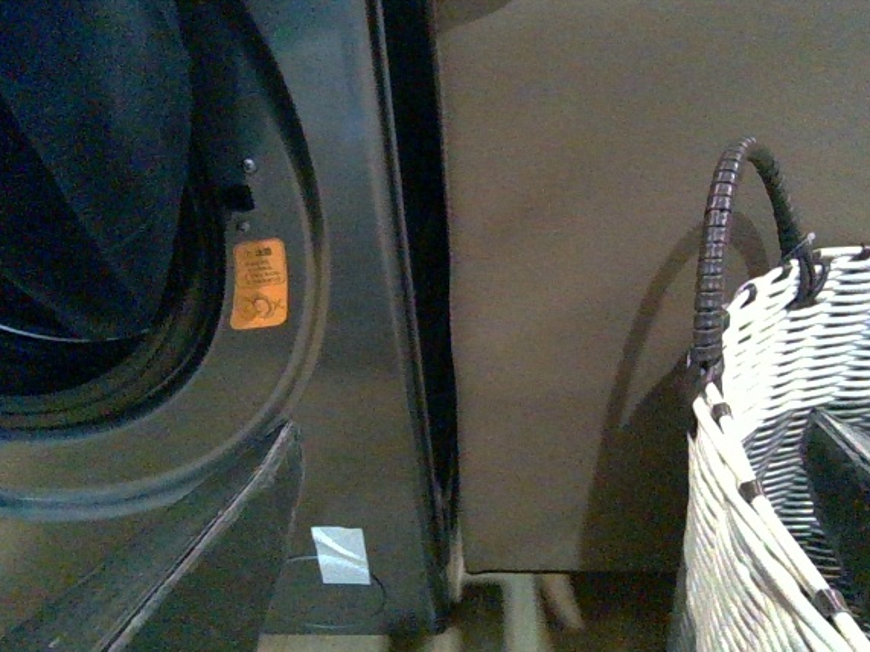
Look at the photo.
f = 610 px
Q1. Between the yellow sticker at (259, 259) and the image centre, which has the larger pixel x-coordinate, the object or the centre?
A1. The centre.

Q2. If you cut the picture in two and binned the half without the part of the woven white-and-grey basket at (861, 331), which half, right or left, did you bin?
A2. Left.

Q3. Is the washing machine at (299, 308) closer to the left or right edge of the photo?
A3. Left.

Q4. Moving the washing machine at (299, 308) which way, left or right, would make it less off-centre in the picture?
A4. Right.

